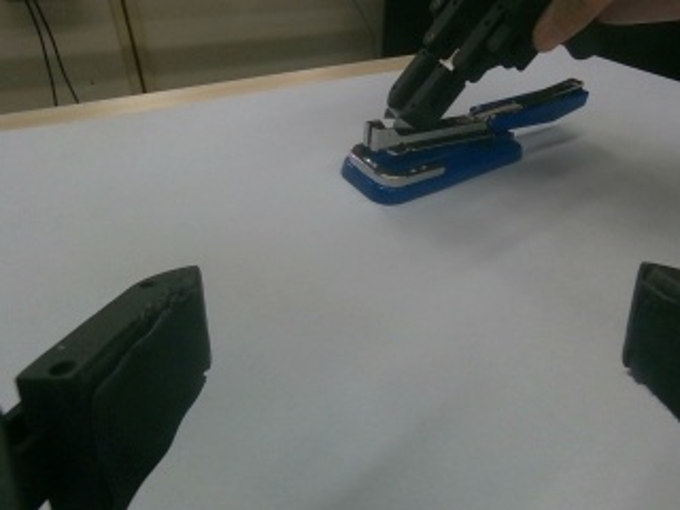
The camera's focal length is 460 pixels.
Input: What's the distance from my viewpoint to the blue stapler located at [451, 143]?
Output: 12.0 in
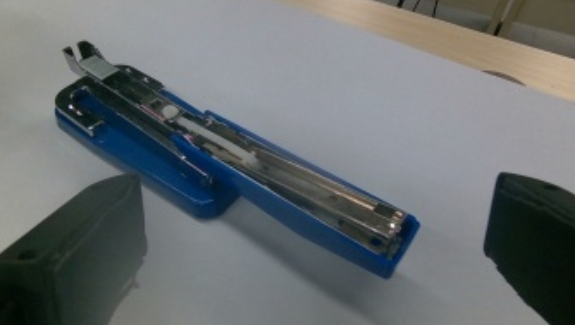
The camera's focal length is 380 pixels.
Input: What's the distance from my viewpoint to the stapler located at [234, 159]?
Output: 6.5 in
